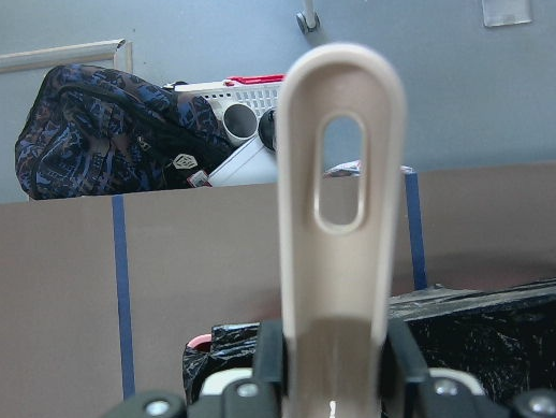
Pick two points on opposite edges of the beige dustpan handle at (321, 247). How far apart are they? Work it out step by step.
Physical size: about 3.1 cm
Opposite edges: (281, 245), (392, 251)
Size in the image = sqrt((392 - 281)^2 + (251 - 245)^2) = 111 px
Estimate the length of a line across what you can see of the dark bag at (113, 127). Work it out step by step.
Physical size: about 42.3 cm
Opposite edges: (20, 134), (217, 120)
Size in the image = sqrt((217 - 20)^2 + (134 - 120)^2) = 197 px
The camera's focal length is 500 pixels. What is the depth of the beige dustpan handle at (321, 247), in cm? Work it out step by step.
Distance from the camera = focal length * physical size / size in the image = 500 * 3.1 / 111 = 14.0 cm
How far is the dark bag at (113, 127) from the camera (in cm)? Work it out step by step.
Distance from the camera = focal length * physical size / size in the image = 500 * 42.3 / 197 = 107.4 cm
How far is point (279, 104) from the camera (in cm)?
12.5
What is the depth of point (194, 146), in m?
1.102
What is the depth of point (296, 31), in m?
1.346
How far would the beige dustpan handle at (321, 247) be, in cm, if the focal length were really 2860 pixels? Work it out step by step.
Distance from the camera = focal length * physical size / size in the image = 2860 * 3.1 / 111 = 79.9 cm
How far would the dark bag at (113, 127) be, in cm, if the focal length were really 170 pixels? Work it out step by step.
Distance from the camera = focal length * physical size / size in the image = 170 * 42.3 / 197 = 36.5 cm
